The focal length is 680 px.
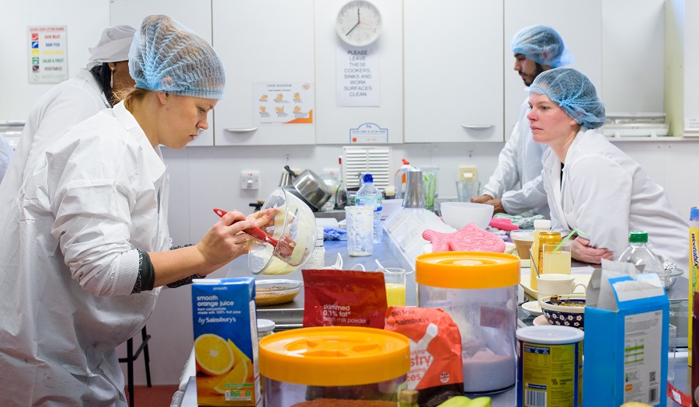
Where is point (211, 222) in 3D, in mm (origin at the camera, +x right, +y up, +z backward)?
(-888, -123, -4363)

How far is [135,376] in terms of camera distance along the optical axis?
4301 mm

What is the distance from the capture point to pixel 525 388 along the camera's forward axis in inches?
40.8

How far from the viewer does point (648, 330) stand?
1.00 metres

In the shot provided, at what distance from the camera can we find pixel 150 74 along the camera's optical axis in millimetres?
1748

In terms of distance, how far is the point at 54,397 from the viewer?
166 centimetres

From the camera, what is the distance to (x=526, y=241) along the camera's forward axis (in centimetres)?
223

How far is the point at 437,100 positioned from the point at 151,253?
298 cm

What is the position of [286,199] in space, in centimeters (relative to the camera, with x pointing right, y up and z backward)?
(-15, 1, -158)

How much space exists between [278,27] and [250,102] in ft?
1.60

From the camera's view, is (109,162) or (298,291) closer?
(109,162)

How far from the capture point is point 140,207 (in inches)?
63.2

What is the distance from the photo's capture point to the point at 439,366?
41.1 inches

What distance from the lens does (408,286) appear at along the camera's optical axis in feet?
6.26

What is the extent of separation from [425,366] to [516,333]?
169 mm

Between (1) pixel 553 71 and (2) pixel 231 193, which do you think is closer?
(1) pixel 553 71

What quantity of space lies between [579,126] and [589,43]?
5.29 ft

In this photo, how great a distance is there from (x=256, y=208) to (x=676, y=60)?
9.17 feet

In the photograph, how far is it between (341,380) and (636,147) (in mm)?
3922

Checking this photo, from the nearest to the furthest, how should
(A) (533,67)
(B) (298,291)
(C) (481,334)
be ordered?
1. (C) (481,334)
2. (B) (298,291)
3. (A) (533,67)

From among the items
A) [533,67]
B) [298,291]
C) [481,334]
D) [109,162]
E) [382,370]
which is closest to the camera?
[382,370]

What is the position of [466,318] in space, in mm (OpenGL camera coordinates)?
(203, -200, -1175)

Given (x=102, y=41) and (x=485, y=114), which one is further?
(x=485, y=114)
